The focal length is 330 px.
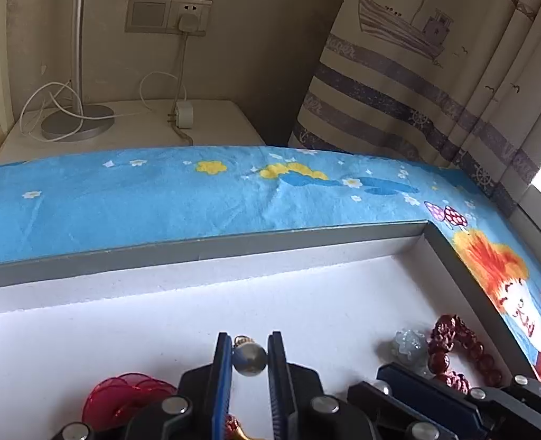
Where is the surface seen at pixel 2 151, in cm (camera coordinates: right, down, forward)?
(-48.7, -14.8, 44.3)

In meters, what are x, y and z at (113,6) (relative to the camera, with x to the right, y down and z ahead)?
(-0.308, -0.457, 0.510)

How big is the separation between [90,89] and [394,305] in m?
0.721

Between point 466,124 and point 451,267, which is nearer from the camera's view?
point 451,267

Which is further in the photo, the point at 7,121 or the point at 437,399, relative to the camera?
the point at 7,121

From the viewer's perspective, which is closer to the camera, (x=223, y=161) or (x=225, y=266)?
(x=225, y=266)

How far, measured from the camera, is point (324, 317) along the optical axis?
0.166 metres

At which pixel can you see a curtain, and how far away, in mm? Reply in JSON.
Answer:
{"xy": [463, 48], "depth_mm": 420}

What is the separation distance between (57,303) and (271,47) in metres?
0.748

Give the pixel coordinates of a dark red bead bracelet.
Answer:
(460,349)

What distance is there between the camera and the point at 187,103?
0.594 meters

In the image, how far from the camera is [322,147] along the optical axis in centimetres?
55.9

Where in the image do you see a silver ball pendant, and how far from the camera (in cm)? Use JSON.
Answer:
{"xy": [250, 358], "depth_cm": 11.8}

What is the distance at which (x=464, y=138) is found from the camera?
0.432 meters

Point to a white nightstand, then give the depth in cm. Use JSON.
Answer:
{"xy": [146, 127], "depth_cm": 57.4}

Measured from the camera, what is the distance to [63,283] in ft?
0.402

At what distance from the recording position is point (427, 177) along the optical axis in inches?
14.24

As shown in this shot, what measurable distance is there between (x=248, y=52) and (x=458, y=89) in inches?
18.63

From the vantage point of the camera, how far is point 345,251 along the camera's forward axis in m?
0.193

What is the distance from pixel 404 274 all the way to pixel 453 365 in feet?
0.235

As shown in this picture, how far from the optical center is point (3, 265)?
106mm
